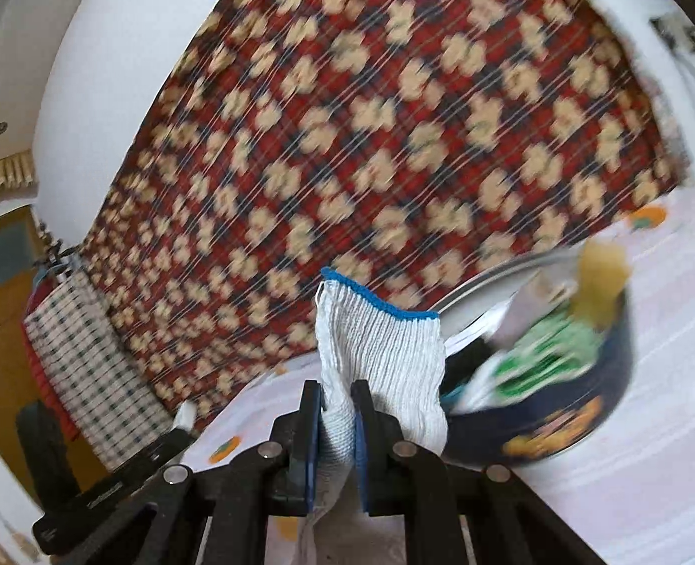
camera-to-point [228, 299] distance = 26.9 in
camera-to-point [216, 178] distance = 22.7 in
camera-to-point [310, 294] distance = 23.8 in
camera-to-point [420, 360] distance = 5.5 in
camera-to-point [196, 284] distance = 27.7 in
